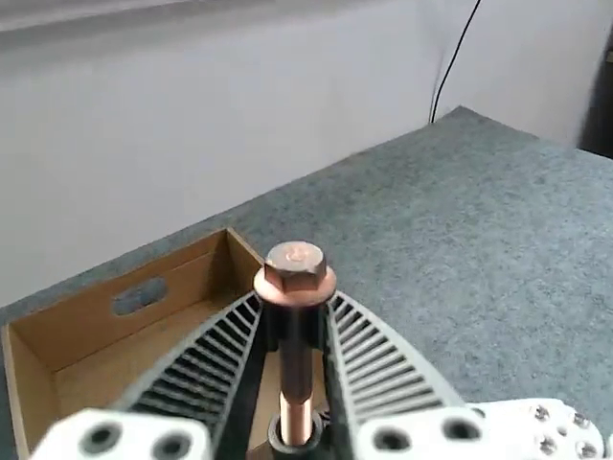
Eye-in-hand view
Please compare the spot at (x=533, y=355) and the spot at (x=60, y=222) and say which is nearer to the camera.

the spot at (x=533, y=355)

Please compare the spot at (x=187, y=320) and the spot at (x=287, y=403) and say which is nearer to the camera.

the spot at (x=287, y=403)

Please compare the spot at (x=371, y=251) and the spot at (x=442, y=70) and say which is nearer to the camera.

the spot at (x=371, y=251)

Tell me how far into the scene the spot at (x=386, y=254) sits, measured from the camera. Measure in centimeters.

46.0 cm

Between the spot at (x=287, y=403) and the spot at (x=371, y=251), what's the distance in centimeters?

34.4 cm

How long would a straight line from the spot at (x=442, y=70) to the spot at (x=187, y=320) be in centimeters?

52.4 cm

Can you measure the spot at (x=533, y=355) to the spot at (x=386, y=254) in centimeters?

16.6 cm

